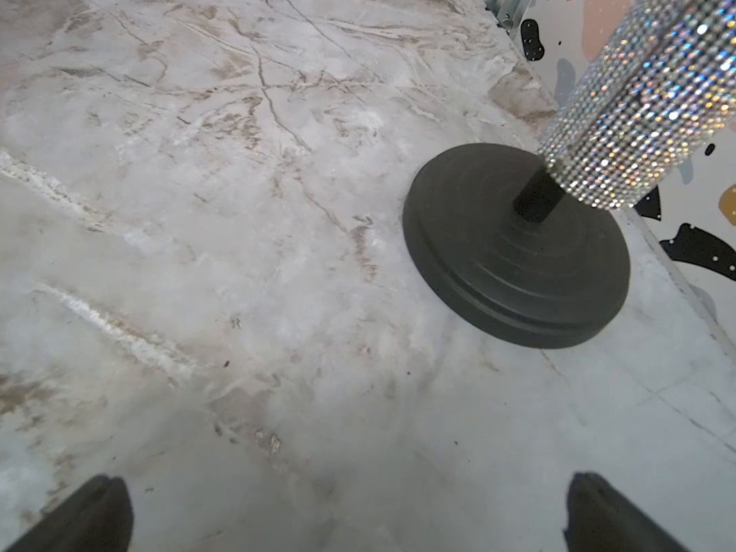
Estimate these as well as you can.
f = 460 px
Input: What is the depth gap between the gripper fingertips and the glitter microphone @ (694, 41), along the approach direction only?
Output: 53 mm
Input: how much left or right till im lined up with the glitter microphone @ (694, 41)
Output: 80 mm to the right
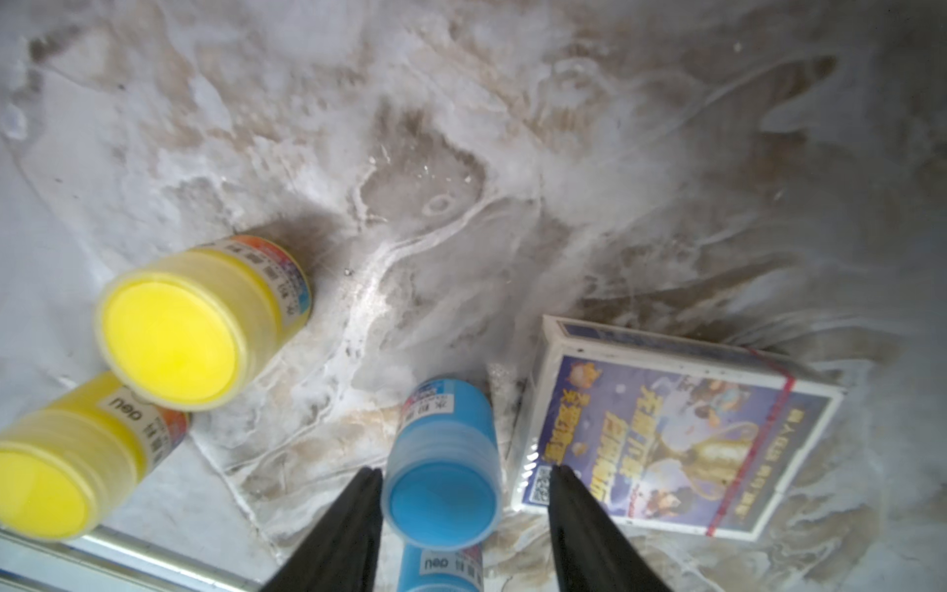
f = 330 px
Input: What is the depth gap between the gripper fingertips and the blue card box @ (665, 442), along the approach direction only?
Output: 10 mm
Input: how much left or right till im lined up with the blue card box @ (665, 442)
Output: 60 mm to the right
